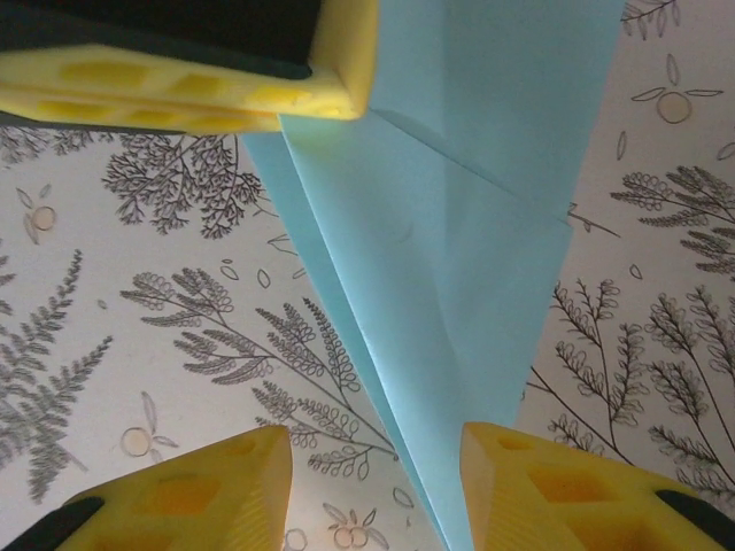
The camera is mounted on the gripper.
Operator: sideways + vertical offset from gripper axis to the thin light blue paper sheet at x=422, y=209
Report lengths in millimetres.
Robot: Right by 13 mm; up by 37 mm.
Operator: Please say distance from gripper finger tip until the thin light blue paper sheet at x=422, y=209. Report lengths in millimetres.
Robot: Approximately 61 mm.
